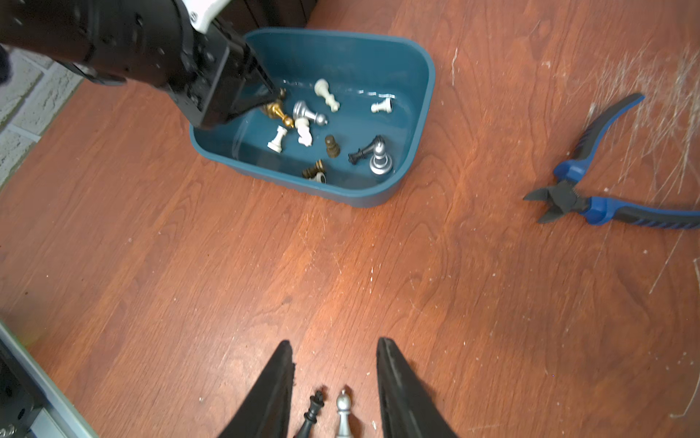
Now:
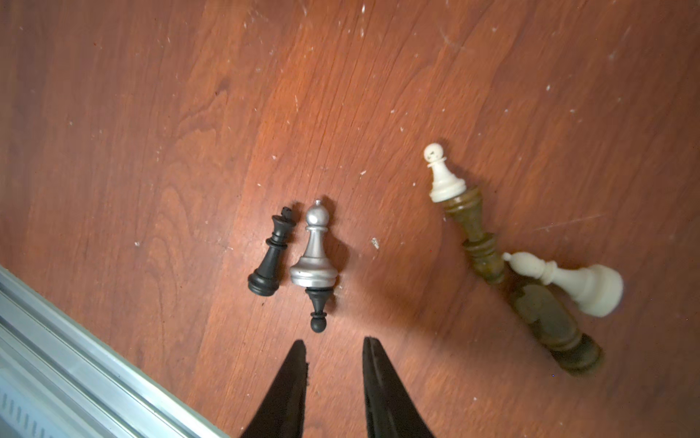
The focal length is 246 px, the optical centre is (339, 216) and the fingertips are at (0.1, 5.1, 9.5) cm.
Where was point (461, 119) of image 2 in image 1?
[422, 351]
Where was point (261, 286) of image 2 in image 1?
out of view
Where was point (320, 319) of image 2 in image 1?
out of view
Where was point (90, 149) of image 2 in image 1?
[184, 320]
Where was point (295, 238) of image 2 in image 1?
[322, 413]
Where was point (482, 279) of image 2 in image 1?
out of view
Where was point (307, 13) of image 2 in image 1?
[341, 273]
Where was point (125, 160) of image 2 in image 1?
[209, 333]
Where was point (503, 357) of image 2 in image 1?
out of view
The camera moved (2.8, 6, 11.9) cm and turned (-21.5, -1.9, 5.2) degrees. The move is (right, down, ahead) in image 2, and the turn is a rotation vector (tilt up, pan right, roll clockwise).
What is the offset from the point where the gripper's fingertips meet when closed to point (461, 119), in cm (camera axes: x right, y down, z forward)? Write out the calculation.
Same point in image 1: (422, 351)
Lens distortion: small, but non-square pixels can throw off triangulation
Depth by eye ≈ 11.6 cm
Right of the camera ≈ 5.8 cm
Down from the camera ≈ -4.3 cm
From the fingertips = (right, down, depth) - fingertips = (5.8, -4.3, 11.6) - (0.1, 5.1, 9.5) = (5.7, -9.4, 2.1) cm
Would the fingertips close on that exact spot? no
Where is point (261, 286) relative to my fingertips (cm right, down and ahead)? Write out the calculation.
Same point in image 1: out of view, so can't triangulate
Depth by eye ≈ 13.8 cm
Right of the camera ≈ -4.4 cm
Down from the camera ≈ 3.7 cm
From the fingertips = (right, down, depth) - fingertips = (-4.4, 3.7, 13.8) - (0.1, 5.1, 9.5) = (-4.5, -1.4, 4.3) cm
Would the fingertips close on that exact spot? no
